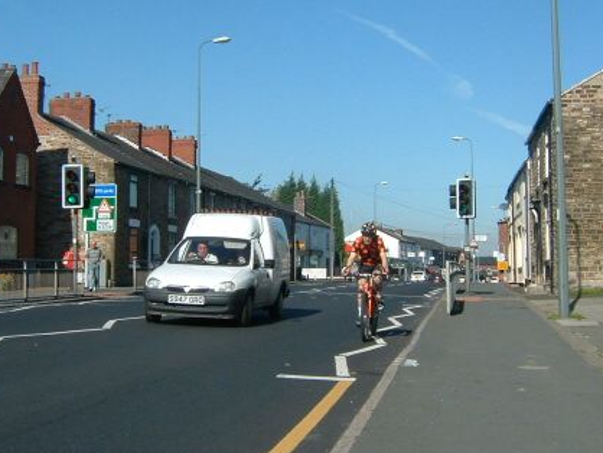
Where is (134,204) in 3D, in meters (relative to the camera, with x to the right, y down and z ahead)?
(-8.12, -1.09, 45.43)

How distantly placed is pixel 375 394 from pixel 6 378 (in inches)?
147

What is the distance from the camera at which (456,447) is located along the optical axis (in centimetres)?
701

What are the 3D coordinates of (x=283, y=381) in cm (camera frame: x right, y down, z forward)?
(-20, 167, 1021)

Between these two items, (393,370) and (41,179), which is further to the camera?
(41,179)

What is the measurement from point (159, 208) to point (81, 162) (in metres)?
6.84

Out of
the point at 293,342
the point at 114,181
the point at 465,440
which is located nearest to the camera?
the point at 465,440

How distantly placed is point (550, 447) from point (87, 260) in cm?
2505

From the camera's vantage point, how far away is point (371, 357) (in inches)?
504

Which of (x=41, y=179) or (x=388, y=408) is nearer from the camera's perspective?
(x=388, y=408)

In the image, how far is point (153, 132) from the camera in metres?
59.9

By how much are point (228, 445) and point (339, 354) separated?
606cm

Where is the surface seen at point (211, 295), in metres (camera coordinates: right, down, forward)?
(-1.50, 1.13, 15.54)

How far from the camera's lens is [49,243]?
4425 centimetres

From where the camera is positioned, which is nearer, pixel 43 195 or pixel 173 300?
pixel 173 300

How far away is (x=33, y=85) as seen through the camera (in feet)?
144

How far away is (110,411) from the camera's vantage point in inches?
317

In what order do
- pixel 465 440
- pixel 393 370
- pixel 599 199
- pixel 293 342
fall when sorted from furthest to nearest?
pixel 599 199 > pixel 293 342 > pixel 393 370 > pixel 465 440

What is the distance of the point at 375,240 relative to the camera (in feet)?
47.9

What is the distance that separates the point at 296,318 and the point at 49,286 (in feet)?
52.2

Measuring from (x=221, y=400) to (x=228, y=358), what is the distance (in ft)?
9.84

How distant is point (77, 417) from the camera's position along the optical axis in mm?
7761

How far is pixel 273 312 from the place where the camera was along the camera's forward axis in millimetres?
18987
